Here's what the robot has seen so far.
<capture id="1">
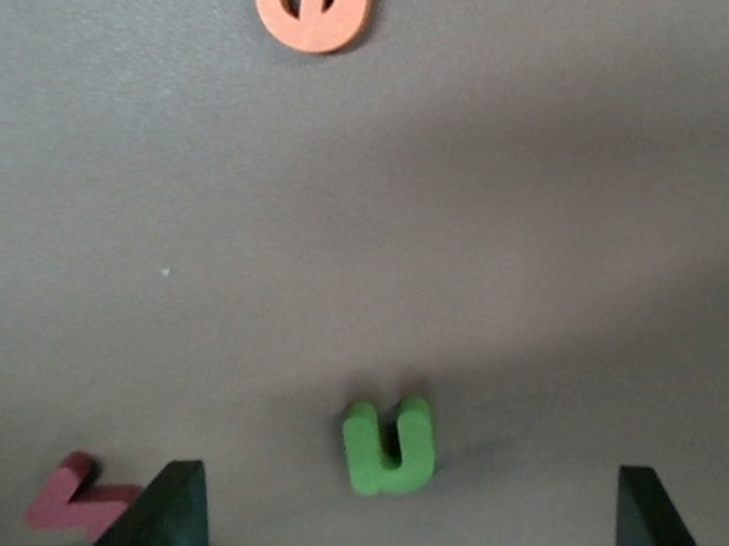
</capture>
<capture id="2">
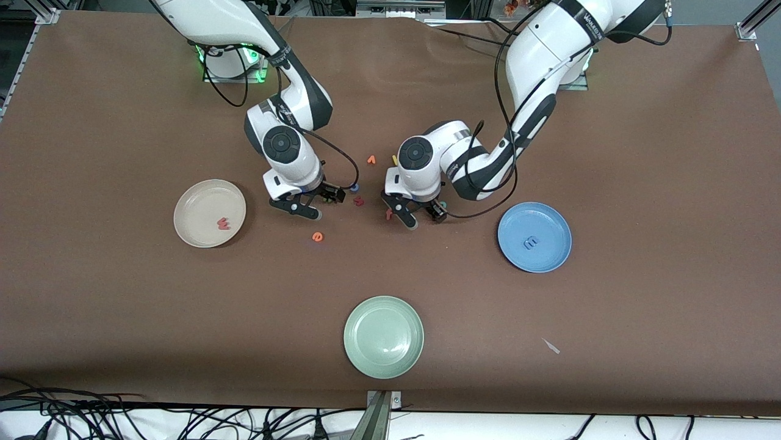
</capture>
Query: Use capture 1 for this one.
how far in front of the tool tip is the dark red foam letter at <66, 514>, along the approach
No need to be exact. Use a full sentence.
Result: The dark red foam letter at <66, 514> lies ahead of the gripper tips, along the gripper axis, by 2 cm.
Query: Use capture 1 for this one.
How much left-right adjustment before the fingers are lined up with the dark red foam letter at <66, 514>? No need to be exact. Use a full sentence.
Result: Seen from the wrist camera, the dark red foam letter at <66, 514> is offset from the fingertips by 10 cm to the left.
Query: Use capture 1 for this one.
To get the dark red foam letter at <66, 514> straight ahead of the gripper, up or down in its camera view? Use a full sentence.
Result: In the camera picture, the jaws need to travel toward the dark red foam letter at <66, 514> by going down.
